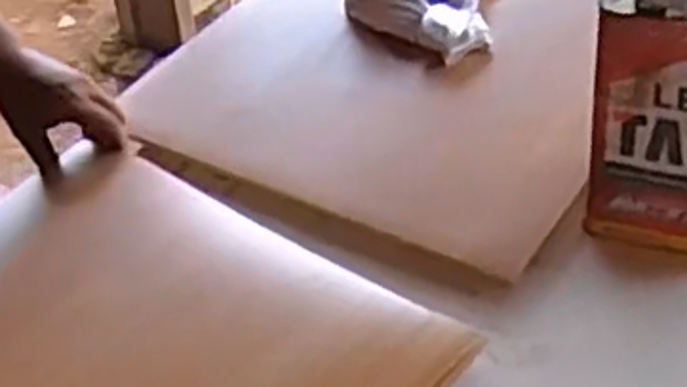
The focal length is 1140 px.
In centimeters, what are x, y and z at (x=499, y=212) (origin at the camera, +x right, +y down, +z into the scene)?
(14.8, 1.8, 107.2)

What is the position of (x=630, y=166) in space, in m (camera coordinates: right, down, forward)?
(0.253, -0.023, 0.994)

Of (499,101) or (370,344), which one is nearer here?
(370,344)

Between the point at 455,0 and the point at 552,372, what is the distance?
566 millimetres

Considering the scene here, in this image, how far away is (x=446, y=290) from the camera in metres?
1.005

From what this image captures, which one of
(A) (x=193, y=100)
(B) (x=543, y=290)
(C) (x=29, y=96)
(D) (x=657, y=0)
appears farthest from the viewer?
(A) (x=193, y=100)

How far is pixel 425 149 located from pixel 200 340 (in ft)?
1.259

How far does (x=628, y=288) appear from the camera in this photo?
39.29 inches

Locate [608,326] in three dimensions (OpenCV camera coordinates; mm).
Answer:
(223, 112, 953)

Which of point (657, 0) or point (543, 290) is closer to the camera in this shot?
point (657, 0)

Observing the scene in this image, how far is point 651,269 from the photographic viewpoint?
3.347 ft

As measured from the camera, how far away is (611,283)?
1005mm

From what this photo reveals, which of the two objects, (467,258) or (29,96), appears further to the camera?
(29,96)

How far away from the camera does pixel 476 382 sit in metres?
0.914

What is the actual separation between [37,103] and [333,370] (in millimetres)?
467

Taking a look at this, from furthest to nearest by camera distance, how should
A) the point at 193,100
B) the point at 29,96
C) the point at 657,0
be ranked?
the point at 193,100, the point at 29,96, the point at 657,0

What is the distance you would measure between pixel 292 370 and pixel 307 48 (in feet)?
1.868

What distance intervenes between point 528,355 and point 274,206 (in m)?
0.306

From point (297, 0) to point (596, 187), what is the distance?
53.3 centimetres

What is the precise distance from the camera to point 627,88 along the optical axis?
36.75 inches

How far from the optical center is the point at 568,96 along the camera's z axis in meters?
1.177

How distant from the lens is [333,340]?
35.79 inches

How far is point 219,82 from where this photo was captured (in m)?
1.359
